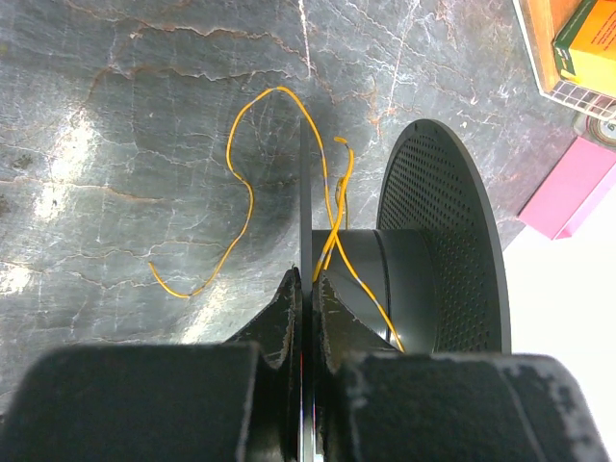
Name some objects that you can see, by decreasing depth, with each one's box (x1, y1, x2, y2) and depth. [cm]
1. pink box: [519, 138, 616, 240]; 61.2 cm
2. white wire basket: [513, 0, 616, 123]; 38.6 cm
3. yellow and green box: [553, 0, 616, 97]; 33.3 cm
4. black round speaker: [327, 119, 511, 353]; 17.5 cm

